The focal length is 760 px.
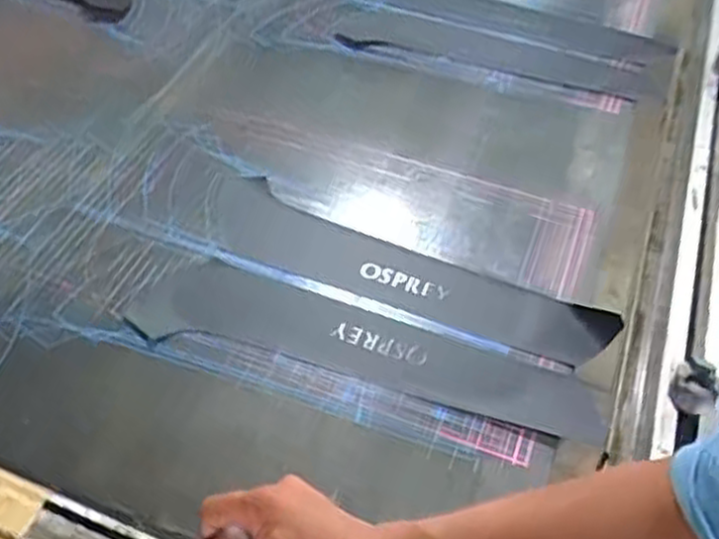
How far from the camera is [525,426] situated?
65.6 centimetres

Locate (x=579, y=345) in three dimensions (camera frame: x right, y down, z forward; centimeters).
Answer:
(21.0, 7.2, 72.1)

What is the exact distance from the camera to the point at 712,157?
884 millimetres

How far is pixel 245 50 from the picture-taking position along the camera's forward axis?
984mm

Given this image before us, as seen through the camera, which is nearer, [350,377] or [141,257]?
[350,377]

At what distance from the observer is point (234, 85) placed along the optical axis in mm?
937

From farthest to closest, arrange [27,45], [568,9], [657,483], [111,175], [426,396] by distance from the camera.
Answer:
[568,9], [27,45], [111,175], [426,396], [657,483]

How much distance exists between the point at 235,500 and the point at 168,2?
78.6cm

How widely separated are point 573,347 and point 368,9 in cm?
57.7

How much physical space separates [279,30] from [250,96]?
0.183 m

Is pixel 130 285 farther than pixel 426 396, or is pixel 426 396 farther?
pixel 130 285

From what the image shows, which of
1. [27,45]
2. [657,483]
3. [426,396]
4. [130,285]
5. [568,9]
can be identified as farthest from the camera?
[568,9]

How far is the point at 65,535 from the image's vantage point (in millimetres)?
533

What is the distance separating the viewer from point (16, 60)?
956 millimetres

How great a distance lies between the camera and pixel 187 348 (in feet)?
2.302

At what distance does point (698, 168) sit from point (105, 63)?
0.718 meters

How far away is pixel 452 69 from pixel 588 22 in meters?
0.265

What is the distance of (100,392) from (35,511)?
155mm

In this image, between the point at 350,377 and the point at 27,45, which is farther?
the point at 27,45

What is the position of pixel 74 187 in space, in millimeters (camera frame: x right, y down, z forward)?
(-308, -88, 821)

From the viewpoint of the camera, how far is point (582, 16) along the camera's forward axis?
43.02 inches

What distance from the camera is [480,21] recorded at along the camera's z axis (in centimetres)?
102.9

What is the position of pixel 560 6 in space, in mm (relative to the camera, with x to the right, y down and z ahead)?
(291, -381, 1099)
